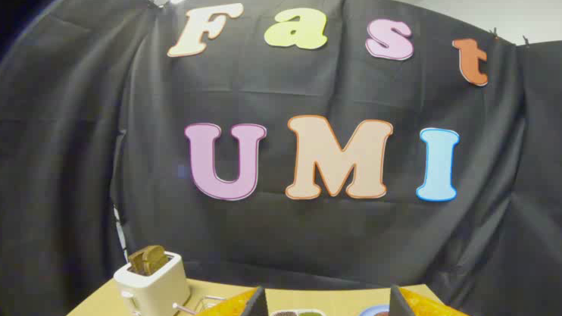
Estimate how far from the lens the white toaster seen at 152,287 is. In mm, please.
approx. 465 millimeters
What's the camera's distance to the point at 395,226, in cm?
approx. 79.0 centimeters
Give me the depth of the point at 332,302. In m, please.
approx. 0.623 meters
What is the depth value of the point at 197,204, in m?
approx. 0.931 meters
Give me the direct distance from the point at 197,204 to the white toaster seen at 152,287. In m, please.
approx. 0.485 meters
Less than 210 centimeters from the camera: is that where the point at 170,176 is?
yep
